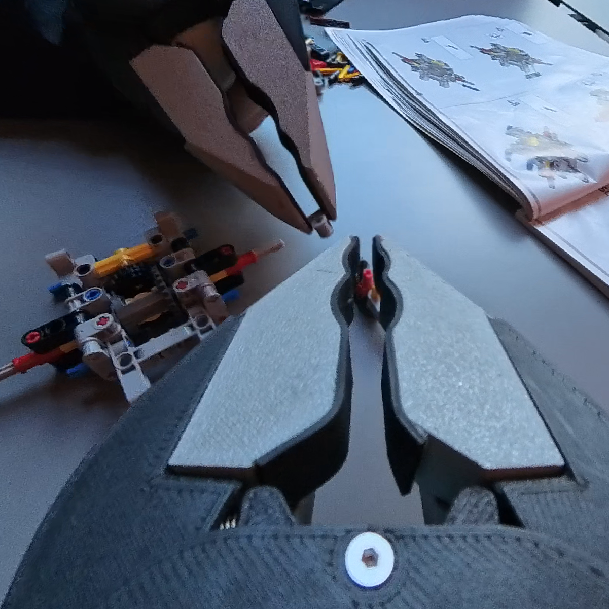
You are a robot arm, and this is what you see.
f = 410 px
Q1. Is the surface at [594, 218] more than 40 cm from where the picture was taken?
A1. no

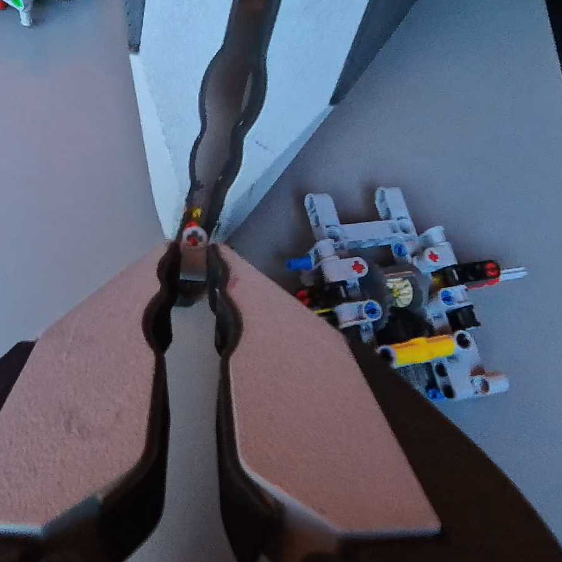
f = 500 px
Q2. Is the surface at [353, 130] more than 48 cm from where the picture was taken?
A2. no

